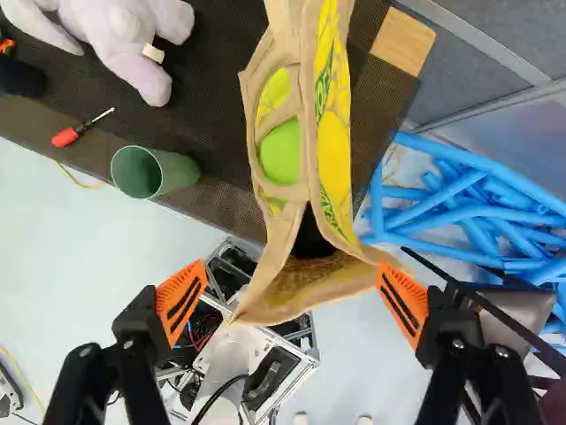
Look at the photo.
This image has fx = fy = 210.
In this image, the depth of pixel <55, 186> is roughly 116.2 cm.
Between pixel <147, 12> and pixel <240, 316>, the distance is 51.5 cm.
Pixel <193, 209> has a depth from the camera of 53.7 cm.
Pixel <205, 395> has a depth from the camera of 52.9 cm.
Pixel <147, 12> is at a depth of 34.7 cm.
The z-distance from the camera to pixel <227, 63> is 45.9 cm.
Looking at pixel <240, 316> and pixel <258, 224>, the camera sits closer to pixel <240, 316>.
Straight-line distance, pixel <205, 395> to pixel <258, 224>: 45.4 cm.
